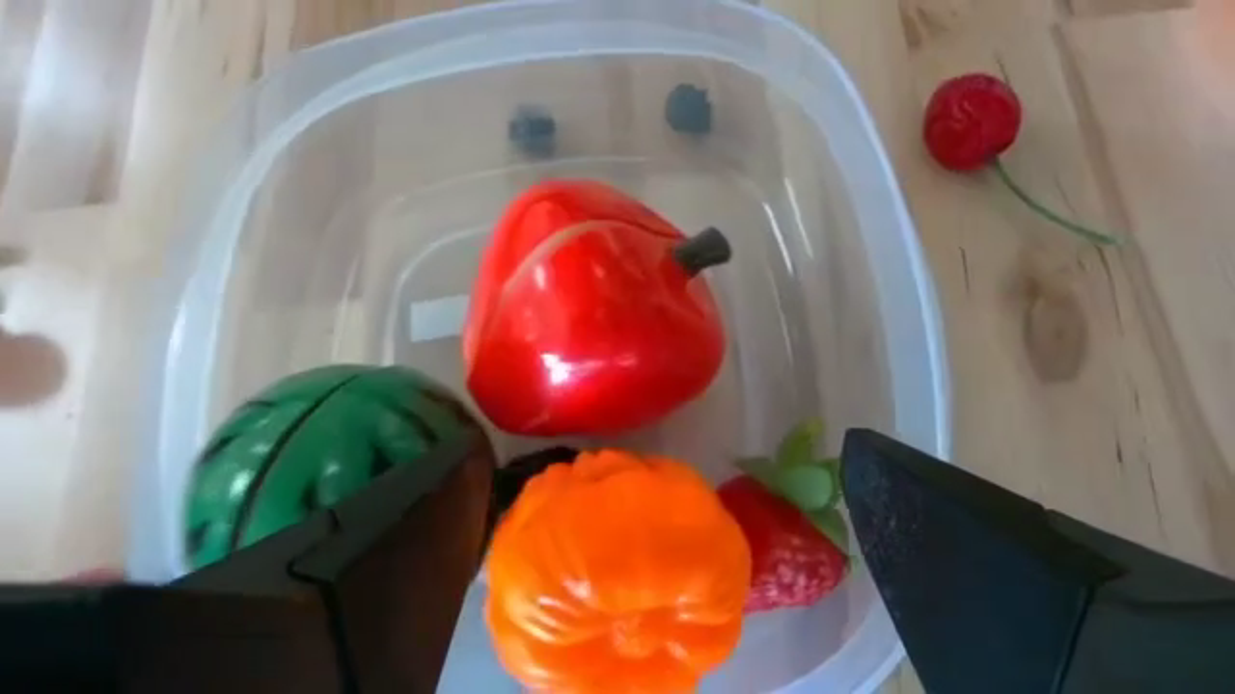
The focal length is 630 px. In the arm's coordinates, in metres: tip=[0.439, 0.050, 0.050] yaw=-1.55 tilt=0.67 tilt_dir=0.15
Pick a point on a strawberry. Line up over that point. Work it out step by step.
Strawberry: pixel (792, 542)
Spot straight below the gripper: (680, 462)
Gap right in the image ≈ 0.023 m
Gap up in the image ≈ -0.013 m
Image right, in the arm's axes = (cos(yaw), sin(yaw)) = (cos(-1.55), sin(-1.55)) = (0.021, -1.000)
Image up, in the arm's axes = (-sin(yaw), cos(yaw)) = (1.000, 0.021)
Move = gap right · image right + gap up · image up = 0.023 · (0.021, -1.000) + (-0.013) · (1.000, 0.021) = (-0.013, -0.023) m
New position = tip + move = (0.439, 0.050) + (-0.013, -0.023) = (0.426, 0.027) m
Length of the move = √((-0.013)² + (-0.023)²) = 0.026 m
Lined up already (within 0.02 m)? 0.026 ≥ 0.02, so no
